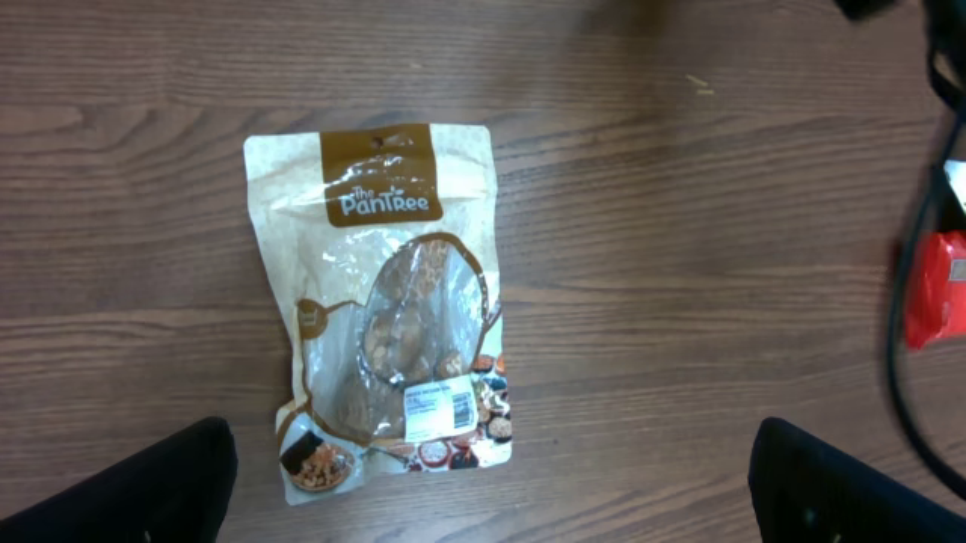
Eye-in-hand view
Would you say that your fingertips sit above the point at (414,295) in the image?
No

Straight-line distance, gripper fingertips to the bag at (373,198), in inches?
About 8.9 in

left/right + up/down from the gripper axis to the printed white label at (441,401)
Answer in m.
Left 0.028 m; down 0.139 m

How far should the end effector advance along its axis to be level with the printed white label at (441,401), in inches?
About 6.9 in

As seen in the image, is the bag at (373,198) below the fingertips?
No

